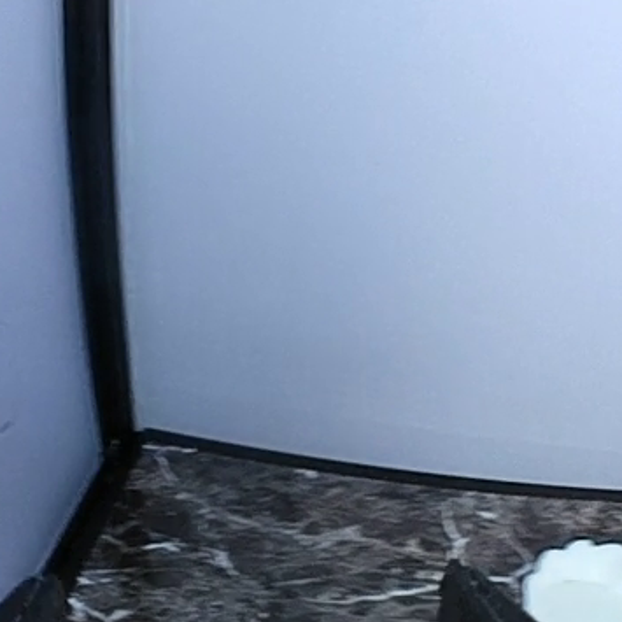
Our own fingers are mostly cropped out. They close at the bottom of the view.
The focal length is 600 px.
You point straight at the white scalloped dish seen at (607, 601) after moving 28.6 cm to the right and 28.8 cm down.
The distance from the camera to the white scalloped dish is 36.8 cm.
